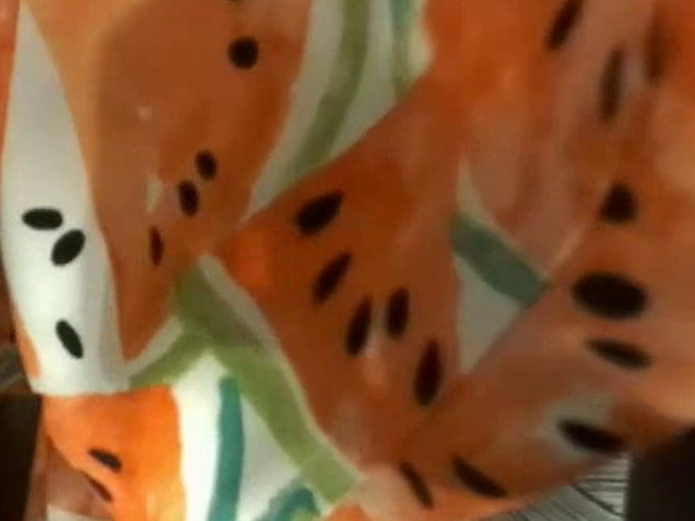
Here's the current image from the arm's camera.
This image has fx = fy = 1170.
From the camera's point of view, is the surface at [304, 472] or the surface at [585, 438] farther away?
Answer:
the surface at [304, 472]
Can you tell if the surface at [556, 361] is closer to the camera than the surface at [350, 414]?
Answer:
yes
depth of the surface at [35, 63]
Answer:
0.155 m
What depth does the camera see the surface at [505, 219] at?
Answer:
0.117 m
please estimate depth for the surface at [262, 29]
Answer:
0.138 m
